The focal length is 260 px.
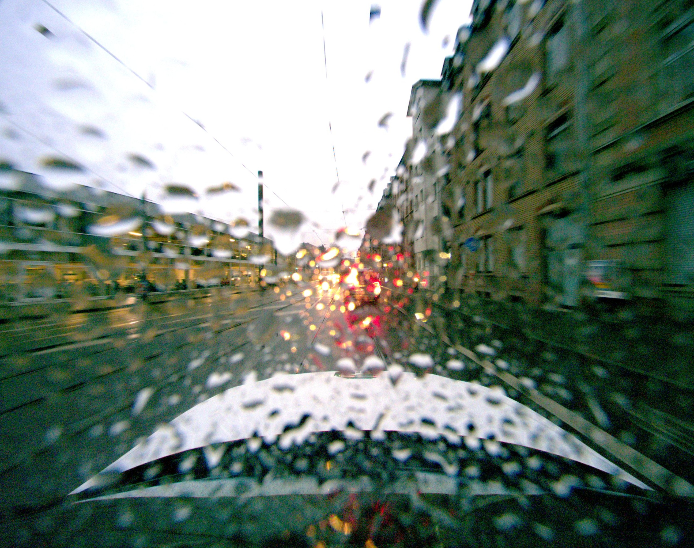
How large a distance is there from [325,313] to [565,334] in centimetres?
845

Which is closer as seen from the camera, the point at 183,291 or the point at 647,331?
the point at 647,331

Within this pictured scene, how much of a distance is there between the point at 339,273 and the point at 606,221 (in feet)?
30.1

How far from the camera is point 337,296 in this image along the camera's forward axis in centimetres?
1200

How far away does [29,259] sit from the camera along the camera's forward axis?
49.3 ft

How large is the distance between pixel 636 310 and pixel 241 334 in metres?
9.99

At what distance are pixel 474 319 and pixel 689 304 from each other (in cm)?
536

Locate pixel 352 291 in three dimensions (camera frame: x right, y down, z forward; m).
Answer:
(0.02, 0.87, 11.99)

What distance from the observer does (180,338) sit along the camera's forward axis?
6.17 m

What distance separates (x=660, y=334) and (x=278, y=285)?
3024 cm

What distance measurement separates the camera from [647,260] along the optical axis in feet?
20.7

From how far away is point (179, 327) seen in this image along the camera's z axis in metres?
7.59

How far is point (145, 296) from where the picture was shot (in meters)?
16.3

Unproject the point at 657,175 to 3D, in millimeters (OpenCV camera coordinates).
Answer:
(7226, -2259, 6134)

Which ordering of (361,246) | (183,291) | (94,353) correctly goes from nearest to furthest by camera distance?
(94,353), (183,291), (361,246)

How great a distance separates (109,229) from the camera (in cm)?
1763

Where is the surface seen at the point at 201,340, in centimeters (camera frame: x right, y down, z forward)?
(-349, 155, 601)

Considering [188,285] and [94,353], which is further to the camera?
[188,285]

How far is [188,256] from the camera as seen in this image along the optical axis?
23407mm

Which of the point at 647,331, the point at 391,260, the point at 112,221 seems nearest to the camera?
the point at 647,331

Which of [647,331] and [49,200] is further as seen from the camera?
[49,200]

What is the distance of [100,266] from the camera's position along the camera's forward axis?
17781 millimetres

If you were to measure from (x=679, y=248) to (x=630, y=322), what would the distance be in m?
1.95
